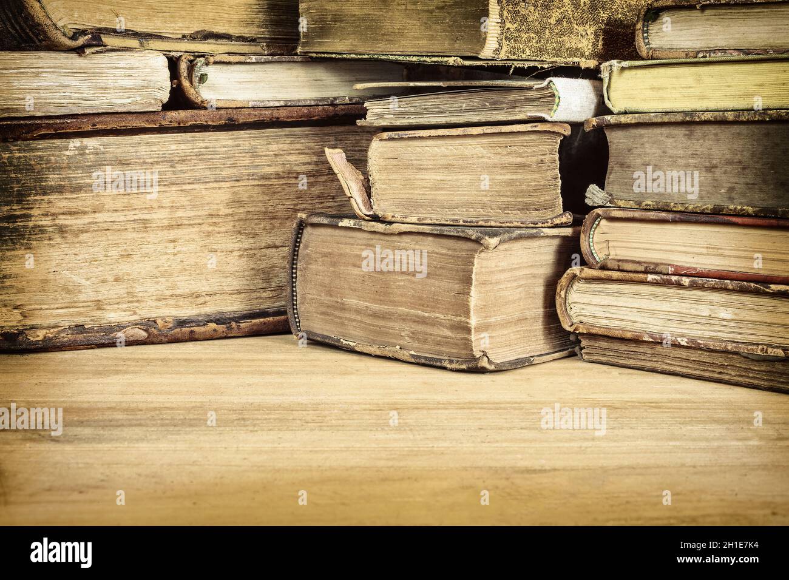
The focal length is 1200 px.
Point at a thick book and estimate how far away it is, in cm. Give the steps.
Position in the image: (430, 291)
Endpoints: (292, 279), (553, 303)
Apparent size = √((553 − 292)² + (303 − 279)²) = 262 px
True size ≈ 16.0 cm
Distance from the camera = focal length × true size ÷ apparent size = 1200 × 16.0 ÷ 262 = 73.3 cm
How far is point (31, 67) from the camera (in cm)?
73.8
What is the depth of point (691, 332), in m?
0.691
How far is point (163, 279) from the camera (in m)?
0.788
